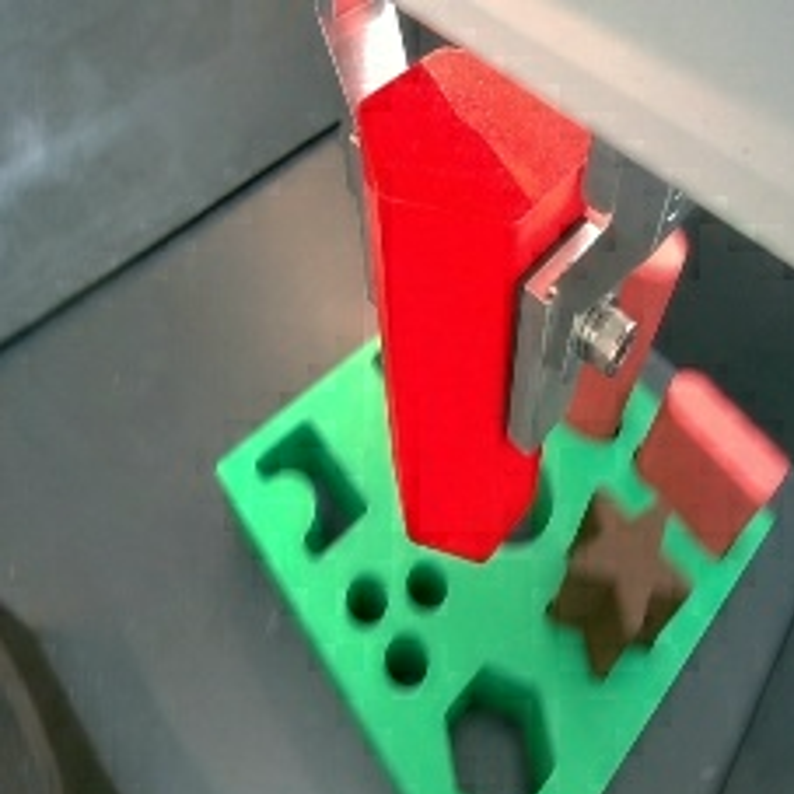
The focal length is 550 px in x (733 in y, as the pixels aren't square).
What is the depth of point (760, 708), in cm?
30.8
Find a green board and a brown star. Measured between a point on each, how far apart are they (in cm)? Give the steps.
Green board: pixel (414, 638), depth ≈ 27.8 cm
Brown star: pixel (620, 589), depth ≈ 23.6 cm
Offset in the image plane ≈ 9.5 cm
Depth offset = 27.8 − 23.6 = 4.2 cm
Distance = √(offset in the image plane² + depth offset²) = √(9.5² + 4.2²) = 10.4 cm
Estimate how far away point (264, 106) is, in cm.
49.7
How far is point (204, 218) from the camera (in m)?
0.474
